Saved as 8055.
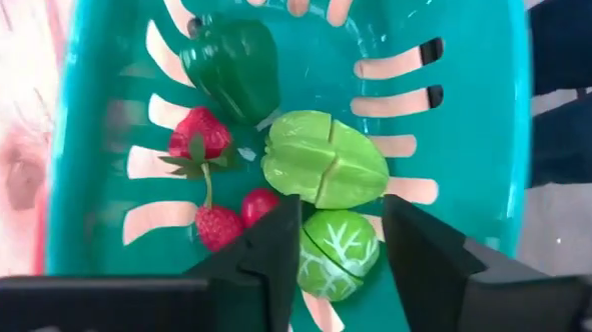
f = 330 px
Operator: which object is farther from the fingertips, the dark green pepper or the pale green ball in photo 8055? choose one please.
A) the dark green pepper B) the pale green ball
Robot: A
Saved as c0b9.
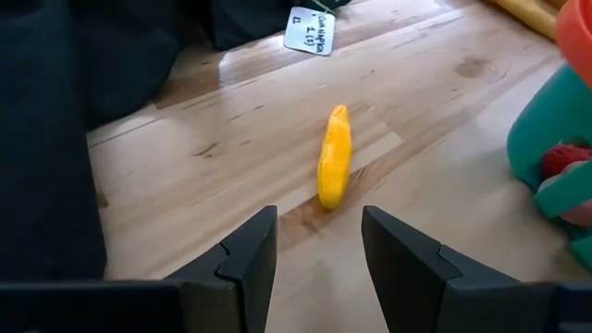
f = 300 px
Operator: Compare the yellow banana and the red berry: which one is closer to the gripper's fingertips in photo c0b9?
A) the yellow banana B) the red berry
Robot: A
